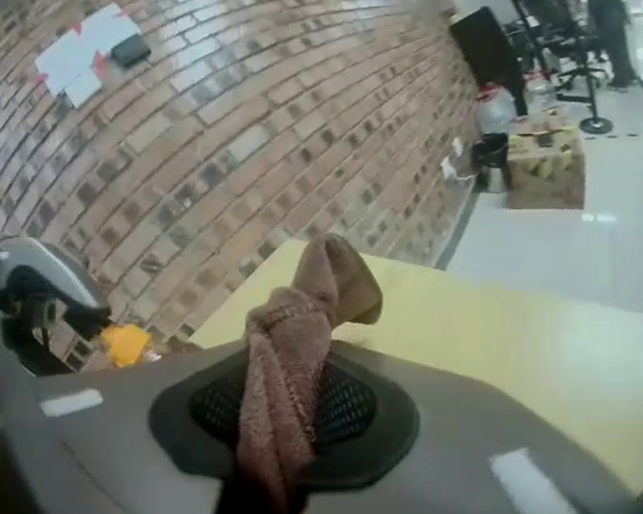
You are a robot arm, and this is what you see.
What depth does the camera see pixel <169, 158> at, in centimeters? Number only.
35.3

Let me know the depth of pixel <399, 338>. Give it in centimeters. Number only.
17.0

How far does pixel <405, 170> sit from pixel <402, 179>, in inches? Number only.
1.8

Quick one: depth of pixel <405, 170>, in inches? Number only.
30.2

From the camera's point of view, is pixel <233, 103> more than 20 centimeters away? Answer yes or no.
yes

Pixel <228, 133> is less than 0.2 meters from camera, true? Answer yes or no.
no

